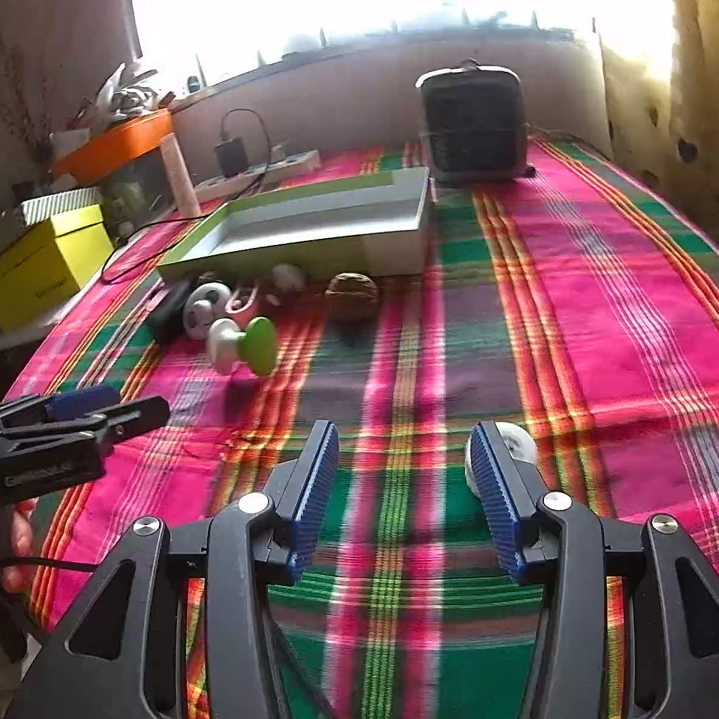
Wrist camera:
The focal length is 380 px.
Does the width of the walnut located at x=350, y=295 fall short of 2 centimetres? no
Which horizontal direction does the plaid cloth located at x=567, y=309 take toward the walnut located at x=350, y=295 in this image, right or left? left
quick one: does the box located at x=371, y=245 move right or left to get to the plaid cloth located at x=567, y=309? right
